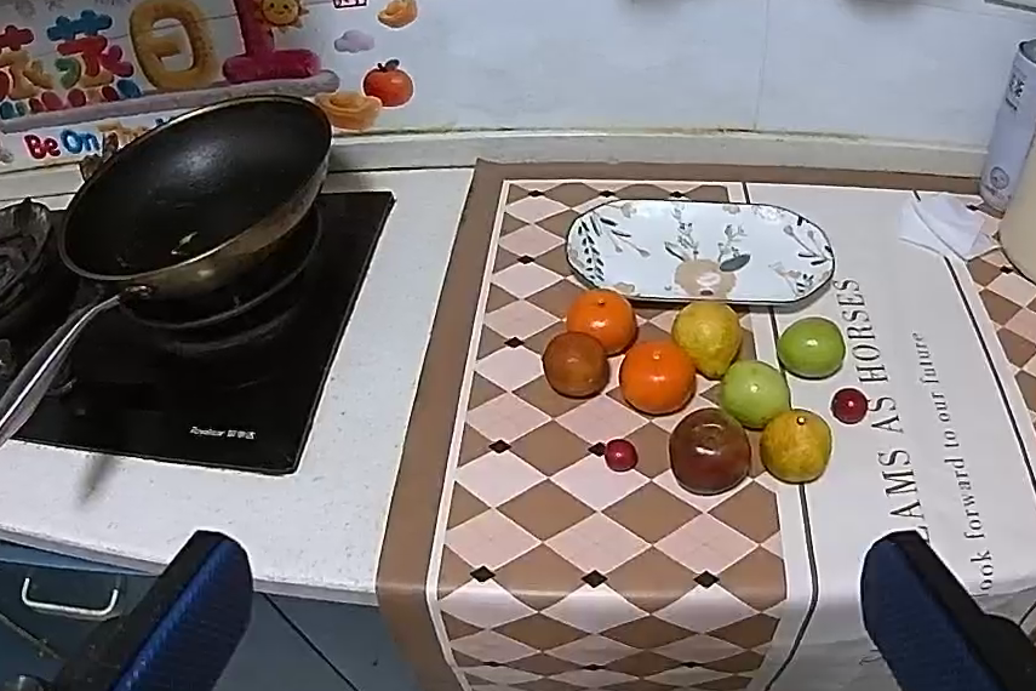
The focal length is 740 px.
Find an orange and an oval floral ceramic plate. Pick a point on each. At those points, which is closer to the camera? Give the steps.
Orange: at (658, 378), depth ~ 61.1 cm
Oval floral ceramic plate: at (732, 253), depth ~ 76.4 cm
Depths: 61.1 < 76.4
Answer: orange
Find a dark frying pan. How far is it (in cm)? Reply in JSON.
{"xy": [181, 210], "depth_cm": 76.9}
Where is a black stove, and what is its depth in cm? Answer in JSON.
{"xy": [215, 378], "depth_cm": 67.7}
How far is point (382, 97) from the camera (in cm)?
86.9
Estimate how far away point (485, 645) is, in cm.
55.4
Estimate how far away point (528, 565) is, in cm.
53.5
